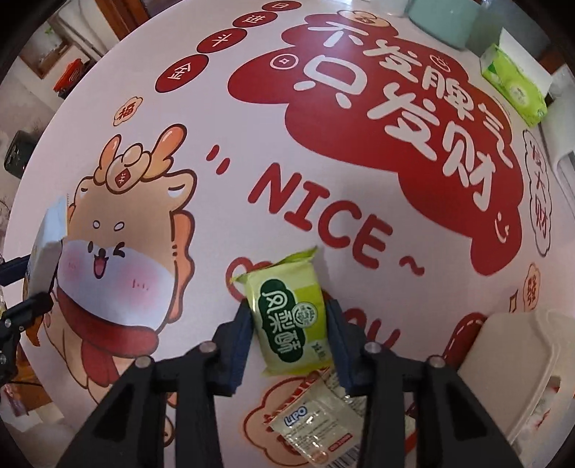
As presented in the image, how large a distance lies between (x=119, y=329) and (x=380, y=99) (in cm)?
28.0

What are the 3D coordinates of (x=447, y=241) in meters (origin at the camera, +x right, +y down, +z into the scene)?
(0.115, 0.003, 0.130)

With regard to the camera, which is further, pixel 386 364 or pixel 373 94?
pixel 373 94

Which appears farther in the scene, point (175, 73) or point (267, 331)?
point (175, 73)

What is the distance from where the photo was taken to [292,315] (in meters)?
0.110

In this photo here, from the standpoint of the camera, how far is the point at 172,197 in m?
0.138

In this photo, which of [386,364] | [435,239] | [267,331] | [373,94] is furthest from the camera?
[373,94]

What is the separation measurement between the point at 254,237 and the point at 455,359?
175mm

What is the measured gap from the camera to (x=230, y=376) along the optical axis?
0.219ft

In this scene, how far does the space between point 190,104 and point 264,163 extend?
0.311 ft

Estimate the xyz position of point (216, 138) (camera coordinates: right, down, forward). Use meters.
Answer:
(-0.051, -0.070, 0.145)

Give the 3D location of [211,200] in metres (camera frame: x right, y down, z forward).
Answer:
(-0.049, -0.022, 0.137)

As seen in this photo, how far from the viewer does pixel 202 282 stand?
127 mm

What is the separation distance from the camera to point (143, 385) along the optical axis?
51 mm

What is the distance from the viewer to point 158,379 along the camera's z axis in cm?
6.0

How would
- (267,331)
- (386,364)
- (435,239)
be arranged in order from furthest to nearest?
1. (435,239)
2. (267,331)
3. (386,364)

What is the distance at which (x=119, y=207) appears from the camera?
0.138 meters

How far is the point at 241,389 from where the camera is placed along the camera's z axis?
0.114 m

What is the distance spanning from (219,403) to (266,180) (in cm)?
15.2

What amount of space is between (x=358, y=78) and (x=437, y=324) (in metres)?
0.210

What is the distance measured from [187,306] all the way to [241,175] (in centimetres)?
9.1

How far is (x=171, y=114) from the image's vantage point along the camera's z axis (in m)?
0.152

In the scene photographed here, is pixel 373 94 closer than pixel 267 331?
No
